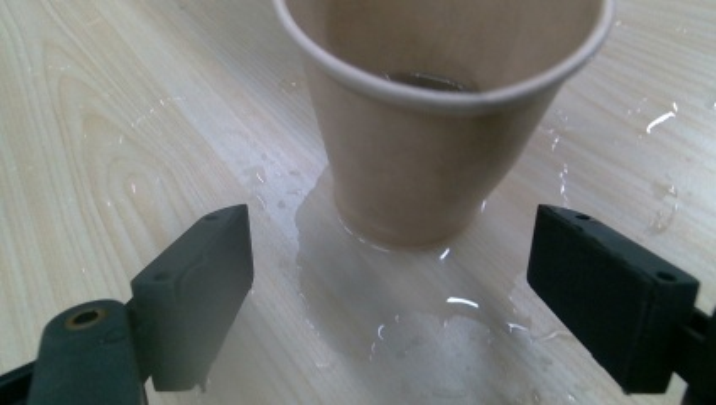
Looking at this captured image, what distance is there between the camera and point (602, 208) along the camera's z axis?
139 millimetres

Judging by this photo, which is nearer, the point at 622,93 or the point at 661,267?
the point at 661,267

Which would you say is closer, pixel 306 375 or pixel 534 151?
pixel 306 375

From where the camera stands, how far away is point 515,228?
0.447 ft

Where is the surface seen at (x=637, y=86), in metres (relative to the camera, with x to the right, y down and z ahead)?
(0.133, -0.055, 0.173)

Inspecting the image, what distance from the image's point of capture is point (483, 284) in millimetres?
125

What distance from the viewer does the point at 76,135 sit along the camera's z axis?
0.571 feet

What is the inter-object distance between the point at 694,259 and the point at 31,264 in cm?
24.1

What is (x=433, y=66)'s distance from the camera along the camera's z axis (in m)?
0.130

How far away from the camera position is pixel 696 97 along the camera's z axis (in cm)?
16.8

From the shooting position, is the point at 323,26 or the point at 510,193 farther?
the point at 510,193

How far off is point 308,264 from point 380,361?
42 millimetres

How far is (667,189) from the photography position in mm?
142

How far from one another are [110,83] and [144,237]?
105mm

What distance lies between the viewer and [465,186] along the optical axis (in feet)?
0.308

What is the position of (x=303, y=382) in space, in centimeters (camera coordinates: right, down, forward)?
(-1.7, 5.5, 11.2)

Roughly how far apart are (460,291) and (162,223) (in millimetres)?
116

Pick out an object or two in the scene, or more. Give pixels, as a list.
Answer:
- cup (438, 127)
- water puddle (406, 296)
